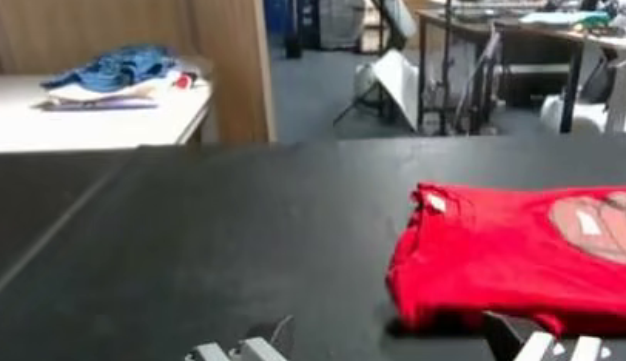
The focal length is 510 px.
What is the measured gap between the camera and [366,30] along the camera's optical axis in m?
5.776

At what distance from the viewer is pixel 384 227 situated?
50.6cm

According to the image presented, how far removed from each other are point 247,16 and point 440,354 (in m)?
0.931

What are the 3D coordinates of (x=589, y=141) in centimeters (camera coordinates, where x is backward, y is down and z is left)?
(-70.5, -5.8, -40.7)

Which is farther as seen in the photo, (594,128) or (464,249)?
(594,128)

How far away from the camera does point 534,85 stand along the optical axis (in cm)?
384.4

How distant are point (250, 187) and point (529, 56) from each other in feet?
12.405

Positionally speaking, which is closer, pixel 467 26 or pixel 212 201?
pixel 212 201

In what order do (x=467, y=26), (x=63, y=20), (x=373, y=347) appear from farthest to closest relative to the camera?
(x=467, y=26) → (x=63, y=20) → (x=373, y=347)

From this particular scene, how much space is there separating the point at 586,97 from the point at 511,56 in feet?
3.259

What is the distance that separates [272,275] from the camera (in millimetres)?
436

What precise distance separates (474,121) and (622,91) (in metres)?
0.759

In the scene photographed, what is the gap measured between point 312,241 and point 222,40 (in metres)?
0.913

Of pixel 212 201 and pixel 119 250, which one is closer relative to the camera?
pixel 119 250

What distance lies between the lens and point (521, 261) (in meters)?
0.381

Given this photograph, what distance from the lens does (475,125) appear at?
2.380m

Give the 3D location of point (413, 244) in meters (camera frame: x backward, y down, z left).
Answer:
(-0.405, 0.052, -0.083)

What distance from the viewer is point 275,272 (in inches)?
17.38

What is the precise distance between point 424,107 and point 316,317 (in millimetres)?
3173

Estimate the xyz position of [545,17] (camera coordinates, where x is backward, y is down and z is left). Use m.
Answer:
(-1.946, -0.647, -0.923)

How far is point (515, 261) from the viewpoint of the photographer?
38.1cm

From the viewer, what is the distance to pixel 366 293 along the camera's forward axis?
405mm

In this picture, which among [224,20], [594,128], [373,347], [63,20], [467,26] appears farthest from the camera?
[594,128]
